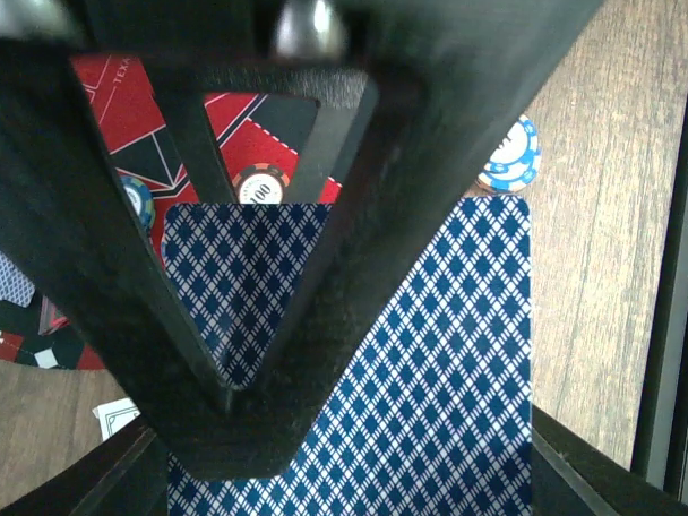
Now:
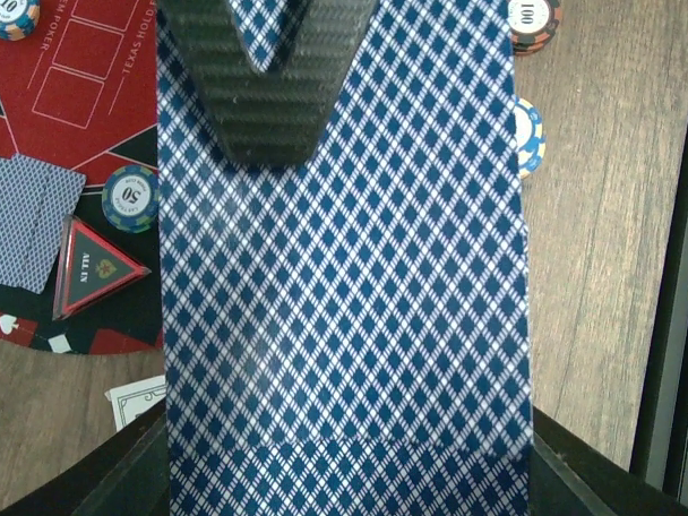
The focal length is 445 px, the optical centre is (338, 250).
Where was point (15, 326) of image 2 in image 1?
[0, 340]
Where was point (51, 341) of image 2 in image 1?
[37, 355]
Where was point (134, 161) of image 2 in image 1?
[124, 171]
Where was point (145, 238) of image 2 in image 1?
hidden
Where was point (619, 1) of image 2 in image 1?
[612, 15]
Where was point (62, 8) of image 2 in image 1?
hidden
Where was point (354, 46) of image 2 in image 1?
moved
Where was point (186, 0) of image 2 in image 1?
moved
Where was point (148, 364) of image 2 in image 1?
hidden
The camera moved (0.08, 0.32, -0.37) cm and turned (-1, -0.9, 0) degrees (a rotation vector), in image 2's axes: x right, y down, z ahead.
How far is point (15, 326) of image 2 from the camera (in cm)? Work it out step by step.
Same point in image 1: (0, 340)
Lens distortion: small
Corrected for the turn = (0, 340) rotated by (1, 0.9, 0) degrees = (12, 331)
Shift in y = 331 - 326 = 5 px, too small to triangulate
Estimated depth ≈ 29.5 cm
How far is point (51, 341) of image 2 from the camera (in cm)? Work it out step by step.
Same point in image 1: (37, 355)
Lens distortion: small
Corrected for the turn = (37, 355) rotated by (1, 0.9, 0) degrees = (48, 346)
Shift in y = 346 - 341 = 5 px, too small to triangulate
Estimated depth ≈ 29.0 cm
